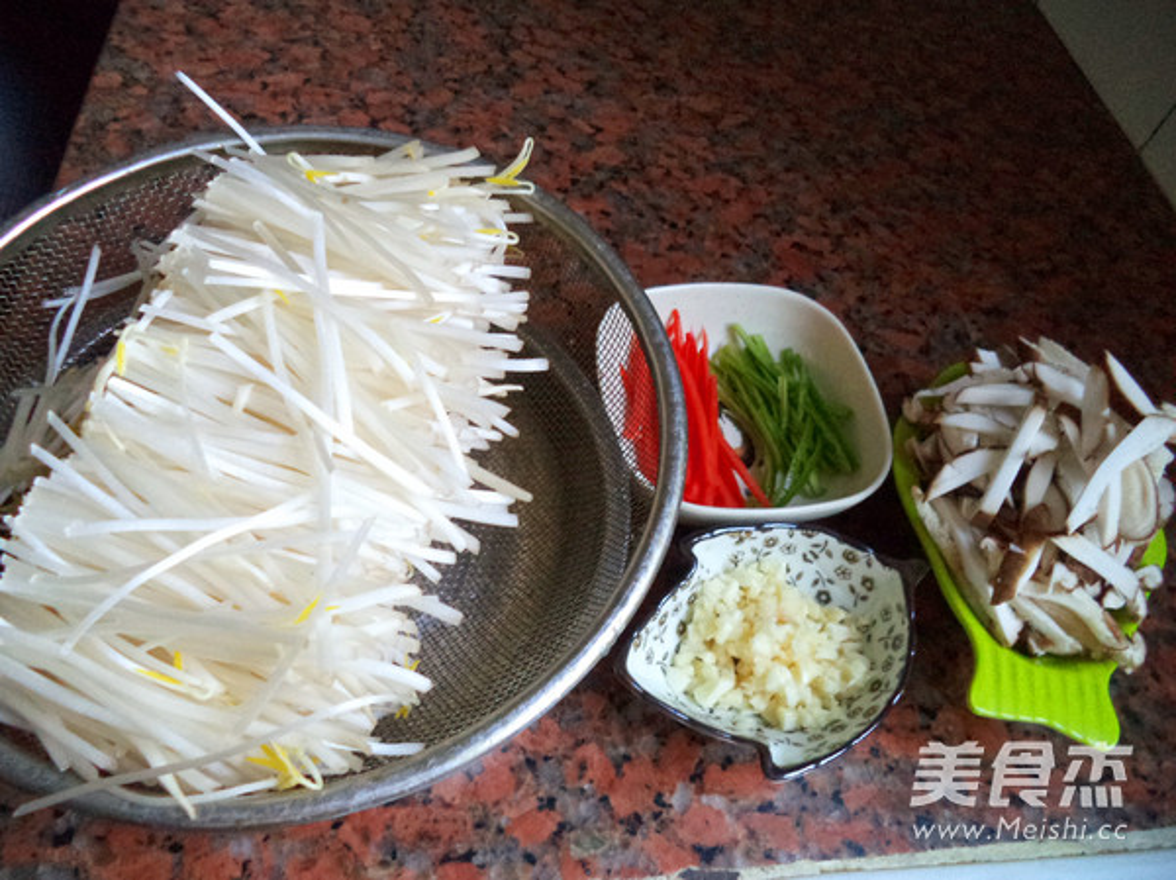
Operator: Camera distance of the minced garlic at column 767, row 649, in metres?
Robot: It's 0.425 metres away.
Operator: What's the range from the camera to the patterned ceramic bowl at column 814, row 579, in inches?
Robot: Its depth is about 18.1 inches.
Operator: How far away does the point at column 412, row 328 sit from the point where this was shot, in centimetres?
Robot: I'd estimate 44.1 centimetres.
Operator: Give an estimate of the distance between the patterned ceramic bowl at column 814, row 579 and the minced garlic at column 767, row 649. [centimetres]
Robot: Approximately 4.5 centimetres.
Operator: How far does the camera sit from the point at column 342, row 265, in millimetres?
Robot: That's 452 millimetres.
